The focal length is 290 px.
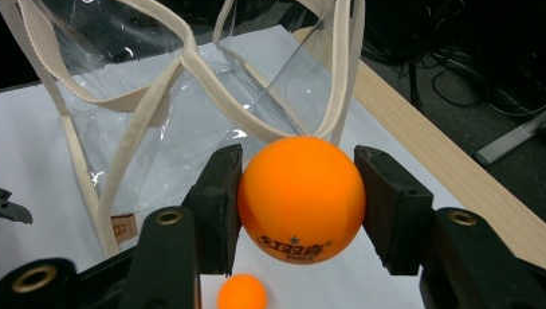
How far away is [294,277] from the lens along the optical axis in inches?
10.60

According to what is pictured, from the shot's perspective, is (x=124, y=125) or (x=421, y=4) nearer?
(x=124, y=125)

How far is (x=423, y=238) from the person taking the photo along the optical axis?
0.247 ft

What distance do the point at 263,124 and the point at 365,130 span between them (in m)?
0.28

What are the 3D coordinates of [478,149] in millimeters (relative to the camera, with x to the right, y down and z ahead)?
(897, -21, 1260)

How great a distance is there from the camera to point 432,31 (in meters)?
1.55

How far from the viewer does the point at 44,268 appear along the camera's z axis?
58 millimetres

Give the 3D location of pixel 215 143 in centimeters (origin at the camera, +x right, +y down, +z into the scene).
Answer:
(-6.9, -1.4, 34.7)

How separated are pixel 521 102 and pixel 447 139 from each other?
55.68 inches

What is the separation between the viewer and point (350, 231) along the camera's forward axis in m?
0.08

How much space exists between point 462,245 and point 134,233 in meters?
0.25

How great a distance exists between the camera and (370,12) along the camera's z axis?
150.6 cm

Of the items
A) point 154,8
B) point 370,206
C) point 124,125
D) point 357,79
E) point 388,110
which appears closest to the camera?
point 370,206

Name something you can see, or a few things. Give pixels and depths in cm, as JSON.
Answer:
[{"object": "orange ball", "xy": [299, 198], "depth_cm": 8.0}]

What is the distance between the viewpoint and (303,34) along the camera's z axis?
0.51 m

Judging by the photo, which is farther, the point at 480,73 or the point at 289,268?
the point at 480,73

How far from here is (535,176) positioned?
1.21m

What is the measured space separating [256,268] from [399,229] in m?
0.22
